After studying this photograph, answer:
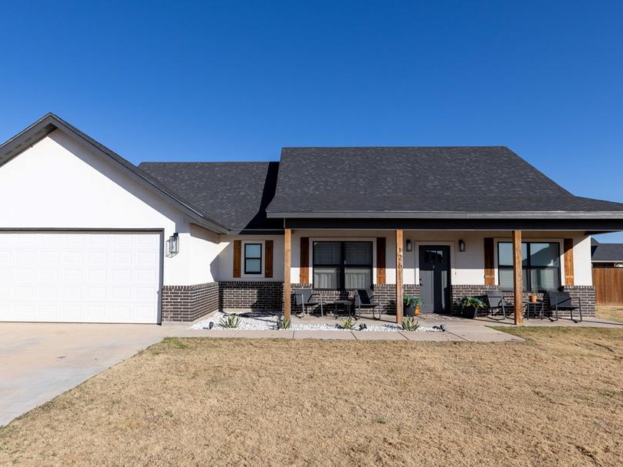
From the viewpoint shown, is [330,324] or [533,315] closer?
[330,324]

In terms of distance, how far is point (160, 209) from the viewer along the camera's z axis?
10401 mm

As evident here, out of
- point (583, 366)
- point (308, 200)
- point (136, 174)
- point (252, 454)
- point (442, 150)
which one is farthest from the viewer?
point (442, 150)

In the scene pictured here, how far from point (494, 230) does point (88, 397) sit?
35.5 feet

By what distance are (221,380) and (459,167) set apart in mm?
13247

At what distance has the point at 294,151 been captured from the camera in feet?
56.3

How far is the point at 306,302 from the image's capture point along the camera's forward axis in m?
12.8

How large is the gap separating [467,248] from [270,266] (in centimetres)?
712

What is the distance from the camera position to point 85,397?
455cm

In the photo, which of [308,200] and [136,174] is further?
[308,200]

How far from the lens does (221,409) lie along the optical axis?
4.38 m

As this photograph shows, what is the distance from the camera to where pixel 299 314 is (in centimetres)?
1297

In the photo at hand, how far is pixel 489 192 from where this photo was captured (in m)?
13.4

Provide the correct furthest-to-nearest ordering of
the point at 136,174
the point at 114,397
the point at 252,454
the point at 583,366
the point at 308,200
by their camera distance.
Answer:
the point at 308,200 > the point at 136,174 > the point at 583,366 > the point at 114,397 > the point at 252,454

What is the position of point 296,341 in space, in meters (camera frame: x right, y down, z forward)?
(-0.38, 2.52, 8.62)

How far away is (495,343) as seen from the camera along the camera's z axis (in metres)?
8.86

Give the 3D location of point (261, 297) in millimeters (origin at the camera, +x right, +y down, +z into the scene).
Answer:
(-1918, 2425, 13974)

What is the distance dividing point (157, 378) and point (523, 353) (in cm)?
707

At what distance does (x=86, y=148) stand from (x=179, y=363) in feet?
23.9

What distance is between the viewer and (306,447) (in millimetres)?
3509

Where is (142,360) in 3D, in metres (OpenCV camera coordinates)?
(-3.04, 2.29, 6.45)

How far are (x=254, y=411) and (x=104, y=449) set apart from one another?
1.64 m

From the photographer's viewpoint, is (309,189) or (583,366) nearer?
(583,366)
